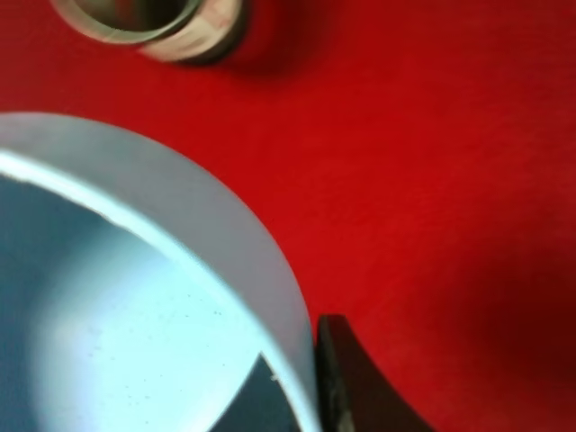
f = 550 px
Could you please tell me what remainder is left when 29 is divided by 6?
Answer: The remainder is 5 when 29 is divided by 6.
what depth is point <482, 320> at
Give it in cm. No need to be exact. Digits only.
Answer: 37
Of point <343, 411> and the bowl at <136, 297>, which one is farther from the camera?
Answer: bowl at <136, 297>
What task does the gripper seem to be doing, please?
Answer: Grasping or placing a bowl
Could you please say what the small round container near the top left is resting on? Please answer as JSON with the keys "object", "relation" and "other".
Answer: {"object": "small round container", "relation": "on", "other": "red surface"}
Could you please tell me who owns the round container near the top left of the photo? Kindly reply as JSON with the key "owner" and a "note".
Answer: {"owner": null, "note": "The photo can't show who owns the container, so I can't tell."}
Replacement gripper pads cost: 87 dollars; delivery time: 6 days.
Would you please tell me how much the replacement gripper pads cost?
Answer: 87 dollars
